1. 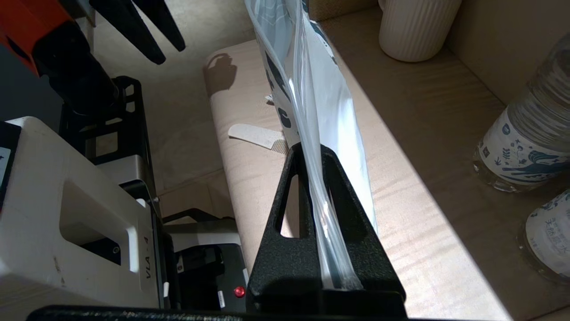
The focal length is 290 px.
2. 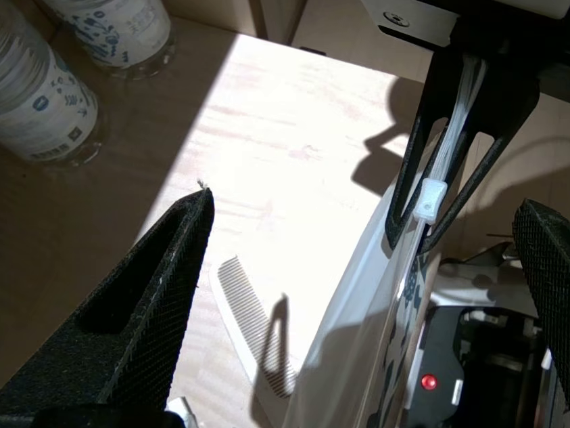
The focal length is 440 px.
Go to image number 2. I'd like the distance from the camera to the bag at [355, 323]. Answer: approx. 0.150 m
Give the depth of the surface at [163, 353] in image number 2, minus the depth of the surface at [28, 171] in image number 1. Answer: -0.128 m
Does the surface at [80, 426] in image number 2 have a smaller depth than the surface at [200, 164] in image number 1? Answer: yes
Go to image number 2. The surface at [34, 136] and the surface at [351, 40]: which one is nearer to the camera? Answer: the surface at [34, 136]
